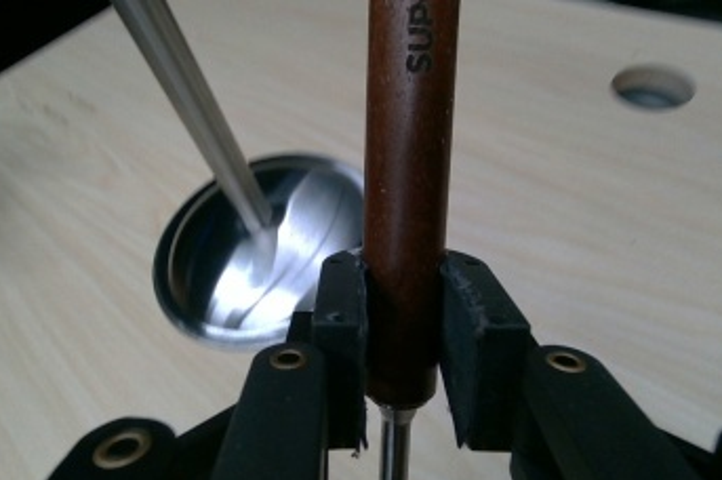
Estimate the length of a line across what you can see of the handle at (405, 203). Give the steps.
Real size ≈ 1.5 cm
Edge pixels: (365, 203), (448, 205)
Size in pixels = √((448 − 365)² + (205 − 203)²) = 83 px
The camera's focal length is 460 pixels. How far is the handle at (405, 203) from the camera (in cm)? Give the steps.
Depth = focal length × real size / size in pixels = 460 × 1.5 / 83 = 8.3 cm
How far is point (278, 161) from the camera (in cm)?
32.0
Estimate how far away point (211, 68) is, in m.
0.414
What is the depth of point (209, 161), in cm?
22.7
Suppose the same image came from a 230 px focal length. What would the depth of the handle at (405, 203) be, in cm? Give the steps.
Depth = focal length × real size / size in pixels = 230 × 1.5 / 83 = 4.2 cm
